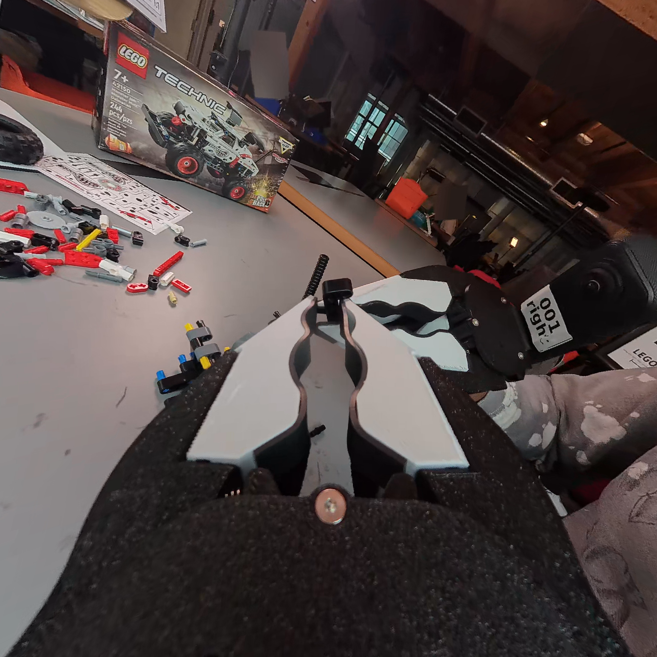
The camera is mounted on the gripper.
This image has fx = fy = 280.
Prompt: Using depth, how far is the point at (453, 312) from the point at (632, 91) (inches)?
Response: I'd say 169.7 inches.

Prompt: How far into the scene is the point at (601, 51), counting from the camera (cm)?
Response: It's about 259.8 centimetres away.

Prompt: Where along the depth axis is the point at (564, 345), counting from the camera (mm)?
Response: Roughly 177 millimetres.

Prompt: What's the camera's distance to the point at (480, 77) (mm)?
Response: The camera is 4068 millimetres from the point at (480, 77).

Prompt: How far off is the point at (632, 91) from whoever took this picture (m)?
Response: It's about 2.613 metres away.

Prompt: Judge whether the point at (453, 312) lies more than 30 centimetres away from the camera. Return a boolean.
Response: False

